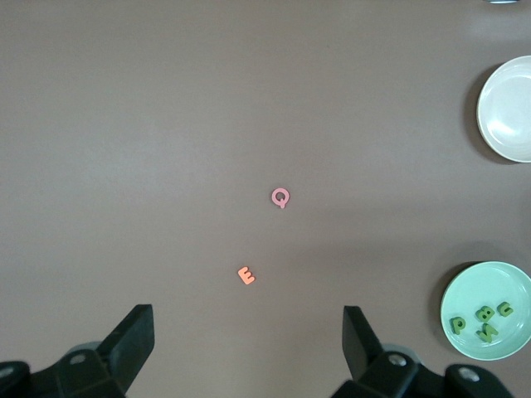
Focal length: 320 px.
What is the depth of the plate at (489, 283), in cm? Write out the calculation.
Real size ≈ 19.4 cm
Edge pixels: (485, 262), (485, 360)
Size in pixels = 360 - 262 = 98 px
Depth = focal length * real size / size in pixels = 320 * 19.4 / 98 = 63.3 cm
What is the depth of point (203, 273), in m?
0.627
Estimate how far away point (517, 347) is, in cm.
63.2
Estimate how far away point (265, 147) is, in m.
0.616
